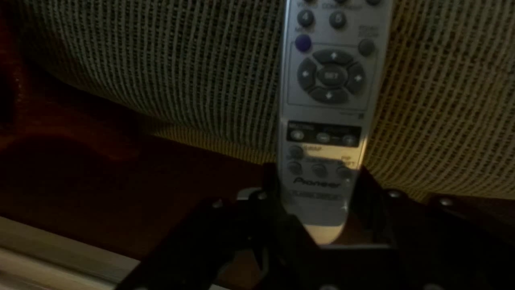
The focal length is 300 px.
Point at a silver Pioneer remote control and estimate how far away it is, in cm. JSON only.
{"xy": [336, 29], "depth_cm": 12.2}
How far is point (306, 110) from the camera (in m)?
0.14
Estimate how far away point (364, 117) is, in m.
0.14
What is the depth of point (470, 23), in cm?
16.3
